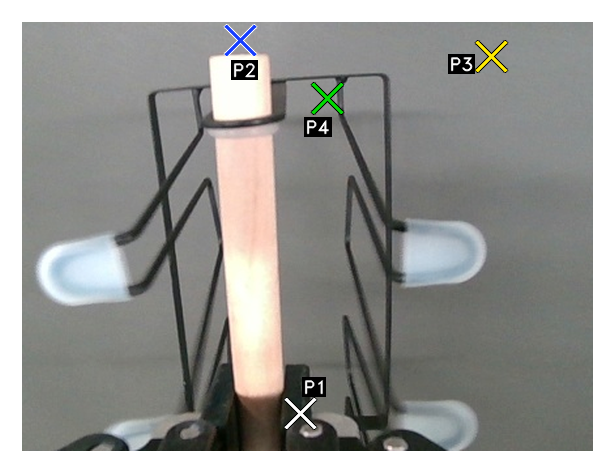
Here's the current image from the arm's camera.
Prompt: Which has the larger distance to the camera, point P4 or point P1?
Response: point P4

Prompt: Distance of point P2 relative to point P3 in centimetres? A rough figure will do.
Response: 21 centimetres

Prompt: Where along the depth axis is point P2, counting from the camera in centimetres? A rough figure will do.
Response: 42 centimetres

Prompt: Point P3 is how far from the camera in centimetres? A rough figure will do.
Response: 43 centimetres

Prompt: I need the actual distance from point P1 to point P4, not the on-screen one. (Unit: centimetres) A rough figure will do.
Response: 35 centimetres

